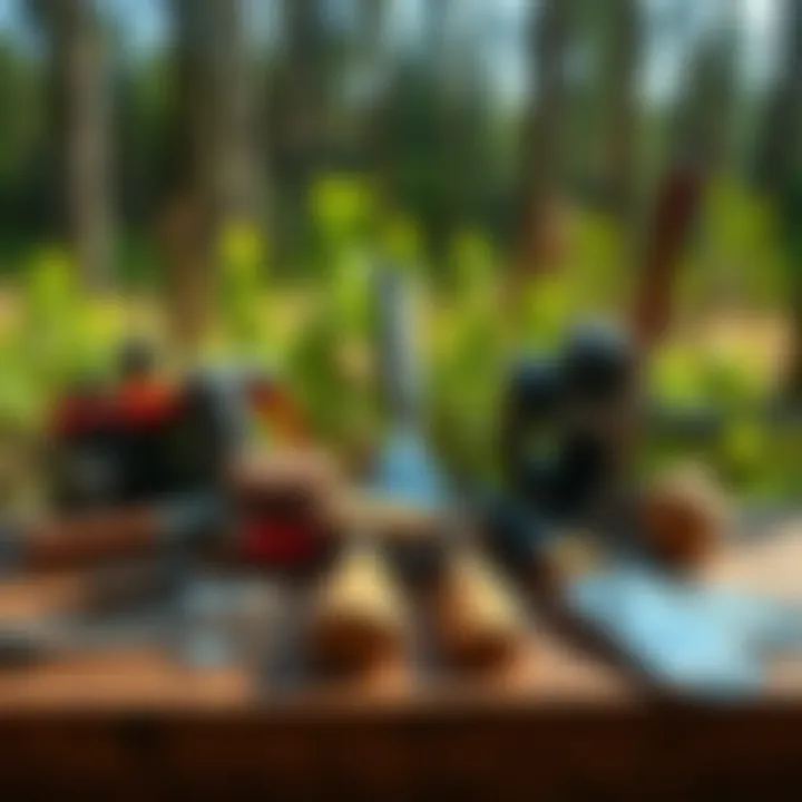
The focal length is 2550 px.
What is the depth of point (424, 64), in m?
1.836
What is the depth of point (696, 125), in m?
1.857
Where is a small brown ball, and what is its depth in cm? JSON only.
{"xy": [684, 517], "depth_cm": 183.1}
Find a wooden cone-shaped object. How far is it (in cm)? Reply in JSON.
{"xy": [358, 615], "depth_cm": 169.0}
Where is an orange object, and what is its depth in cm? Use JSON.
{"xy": [145, 402], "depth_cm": 184.2}
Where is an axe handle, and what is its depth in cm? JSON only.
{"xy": [90, 539], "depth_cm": 182.3}
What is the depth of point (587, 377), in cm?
184.1
